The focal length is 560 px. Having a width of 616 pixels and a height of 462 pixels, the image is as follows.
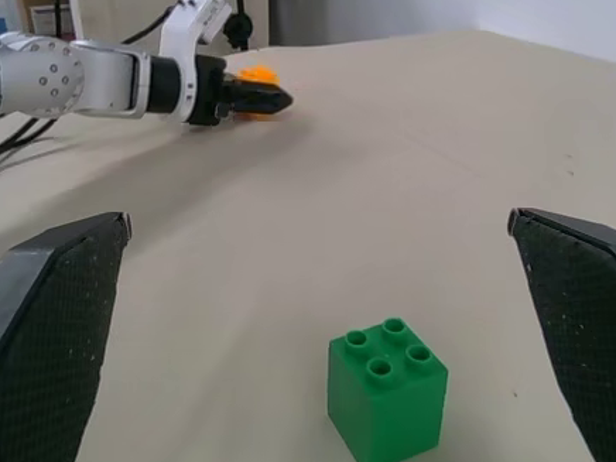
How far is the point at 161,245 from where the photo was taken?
32.9cm

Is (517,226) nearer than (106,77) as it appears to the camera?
Yes

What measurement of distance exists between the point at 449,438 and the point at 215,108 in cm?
34.2

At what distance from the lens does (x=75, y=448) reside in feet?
0.259

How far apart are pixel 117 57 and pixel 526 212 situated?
1.221ft

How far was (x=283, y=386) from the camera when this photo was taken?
0.770 ft

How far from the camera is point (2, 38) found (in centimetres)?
34.8

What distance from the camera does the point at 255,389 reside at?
23.4 cm

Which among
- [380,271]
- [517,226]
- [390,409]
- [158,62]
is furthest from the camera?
[158,62]

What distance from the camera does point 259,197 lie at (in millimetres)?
383

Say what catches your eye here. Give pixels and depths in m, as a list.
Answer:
- green cube (389, 394): 0.181 m

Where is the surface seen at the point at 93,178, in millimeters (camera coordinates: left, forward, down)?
(161, 410, -39)

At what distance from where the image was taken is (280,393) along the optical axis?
0.761 ft

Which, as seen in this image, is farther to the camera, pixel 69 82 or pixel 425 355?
pixel 69 82

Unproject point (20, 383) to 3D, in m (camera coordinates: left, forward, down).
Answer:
(0.032, 0.062, 0.017)

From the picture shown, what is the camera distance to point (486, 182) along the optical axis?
15.73 inches

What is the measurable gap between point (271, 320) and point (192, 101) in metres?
0.245

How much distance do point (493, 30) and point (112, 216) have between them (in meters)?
0.901
